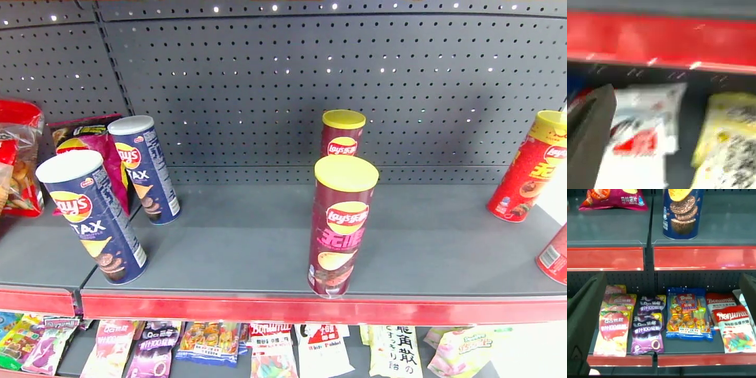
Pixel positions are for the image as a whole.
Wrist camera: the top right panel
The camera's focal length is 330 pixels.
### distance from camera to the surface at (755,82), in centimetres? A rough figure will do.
71 centimetres

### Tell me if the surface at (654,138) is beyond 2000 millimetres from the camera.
no

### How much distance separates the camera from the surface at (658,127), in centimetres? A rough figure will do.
66 centimetres

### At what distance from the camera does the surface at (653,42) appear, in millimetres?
277 millimetres

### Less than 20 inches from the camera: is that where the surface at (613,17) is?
yes

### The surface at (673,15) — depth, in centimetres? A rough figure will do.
26 centimetres

